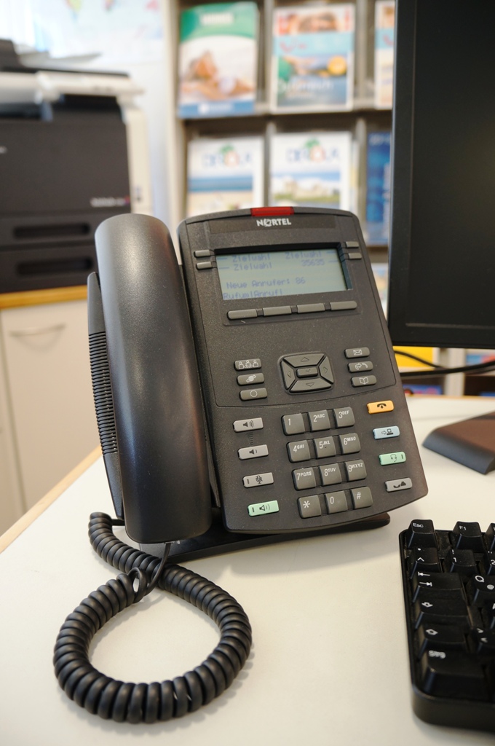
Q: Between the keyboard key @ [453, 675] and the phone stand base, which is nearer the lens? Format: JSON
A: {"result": "keyboard key"}
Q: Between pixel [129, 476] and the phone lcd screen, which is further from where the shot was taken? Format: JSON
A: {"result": "phone lcd screen"}
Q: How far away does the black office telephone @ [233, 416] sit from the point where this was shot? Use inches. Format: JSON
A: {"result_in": 20}
